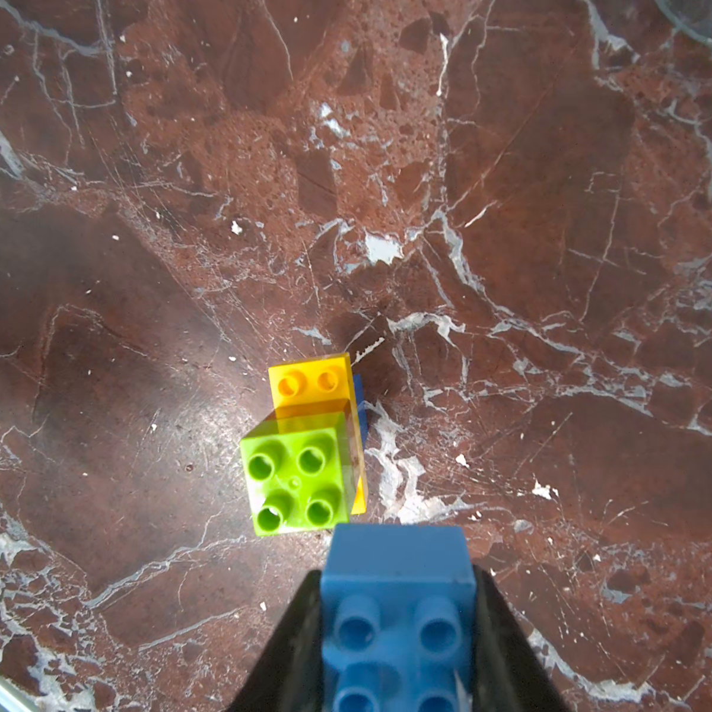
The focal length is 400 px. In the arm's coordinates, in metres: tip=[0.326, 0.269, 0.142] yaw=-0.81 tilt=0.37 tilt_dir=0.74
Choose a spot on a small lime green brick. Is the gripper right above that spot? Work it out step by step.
Small lime green brick: at (294, 451)
Going straight down, the gripper lands at: (397, 587)
Error right in the picture: about -0.033 m
Error up in the picture: about 0.019 m
Picture right, in the arm's axes = (cos(yaw), sin(yaw)) = (cos(-0.81), sin(-0.81)) = (0.689, -0.724)
Picture up, in the arm's axes = (-sin(yaw), cos(yaw)) = (0.724, 0.689)
Move = error right * picture right + error up * picture up = -0.033 * (0.689, -0.724) + 0.019 * (0.724, 0.689) = (-0.009, 0.037) m
New position = tip + move = (0.326, 0.269) + (-0.009, 0.037) = (0.317, 0.306) m
Length of the move = sqrt((-0.009)^2 + 0.037^2) = 0.038 m
Lined up (within 0.02 m)? 0.038 >= 0.02, so no
